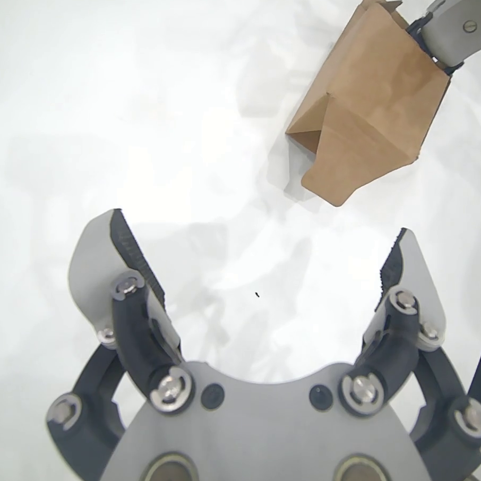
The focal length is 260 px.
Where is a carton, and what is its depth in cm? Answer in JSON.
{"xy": [369, 108], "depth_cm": 16.3}
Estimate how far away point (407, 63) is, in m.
0.166
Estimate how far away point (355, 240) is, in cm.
24.4
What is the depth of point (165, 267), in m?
0.180
